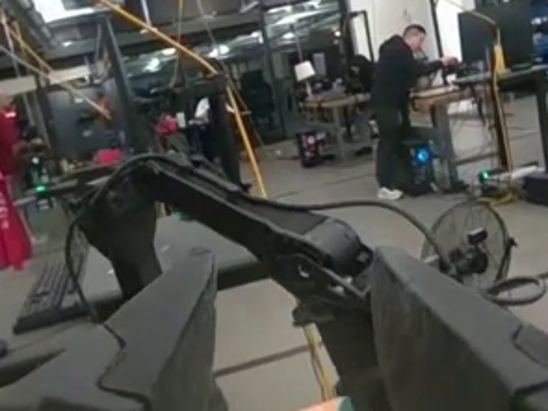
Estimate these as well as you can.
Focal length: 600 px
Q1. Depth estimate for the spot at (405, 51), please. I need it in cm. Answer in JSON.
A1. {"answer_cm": 472}

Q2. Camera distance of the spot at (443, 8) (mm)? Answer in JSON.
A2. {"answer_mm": 5747}

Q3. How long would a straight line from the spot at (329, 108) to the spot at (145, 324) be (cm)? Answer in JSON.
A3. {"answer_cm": 624}

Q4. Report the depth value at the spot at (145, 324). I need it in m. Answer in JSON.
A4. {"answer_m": 0.07}

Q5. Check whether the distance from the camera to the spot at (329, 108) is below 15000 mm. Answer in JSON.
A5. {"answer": true}

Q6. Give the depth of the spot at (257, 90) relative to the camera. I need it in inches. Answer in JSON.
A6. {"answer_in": 237}

